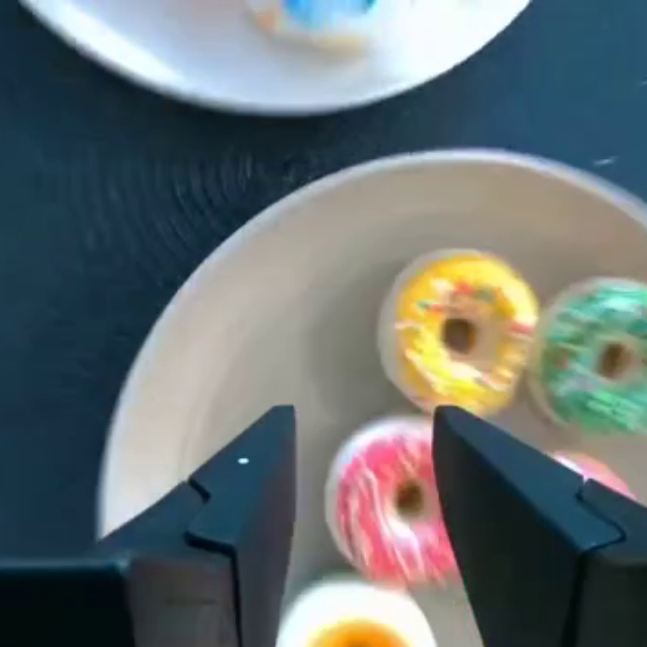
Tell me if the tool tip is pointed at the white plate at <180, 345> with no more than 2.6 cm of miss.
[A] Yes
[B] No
B
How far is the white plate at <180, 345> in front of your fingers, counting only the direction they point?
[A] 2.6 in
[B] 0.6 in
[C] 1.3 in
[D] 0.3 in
A
